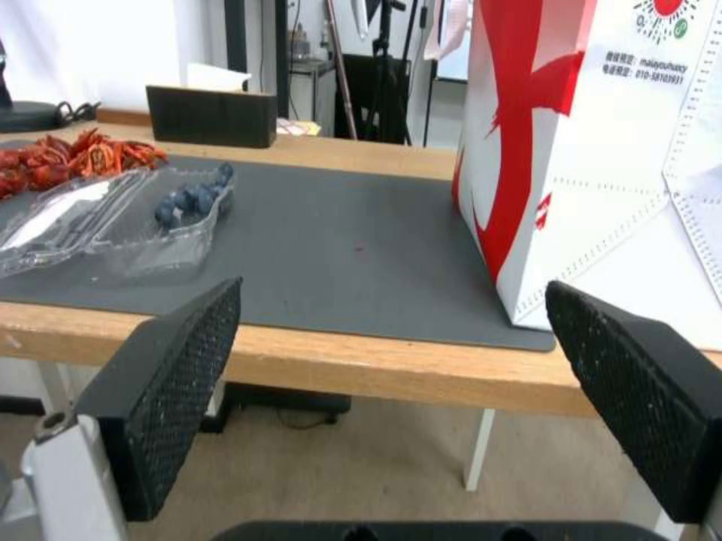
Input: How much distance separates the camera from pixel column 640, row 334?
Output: About 8.4 cm.
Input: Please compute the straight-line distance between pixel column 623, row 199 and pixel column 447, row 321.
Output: About 14.8 cm.
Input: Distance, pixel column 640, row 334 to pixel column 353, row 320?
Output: About 22.8 cm.
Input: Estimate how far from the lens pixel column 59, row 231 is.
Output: About 31.3 cm.
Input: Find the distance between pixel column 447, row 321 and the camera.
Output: About 30.9 cm.
